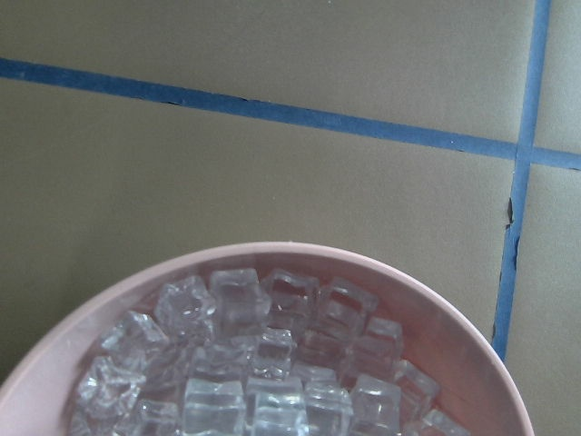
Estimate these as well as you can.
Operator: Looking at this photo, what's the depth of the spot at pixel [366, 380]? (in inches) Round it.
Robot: 7 in.
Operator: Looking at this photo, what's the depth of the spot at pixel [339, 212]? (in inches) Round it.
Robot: 10 in.
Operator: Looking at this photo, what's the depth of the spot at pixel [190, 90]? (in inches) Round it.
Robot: 9 in.
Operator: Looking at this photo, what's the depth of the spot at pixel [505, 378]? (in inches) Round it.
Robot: 6 in.
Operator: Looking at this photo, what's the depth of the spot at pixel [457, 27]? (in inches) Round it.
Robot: 10 in.
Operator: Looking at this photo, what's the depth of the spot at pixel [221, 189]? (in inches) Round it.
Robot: 9 in.
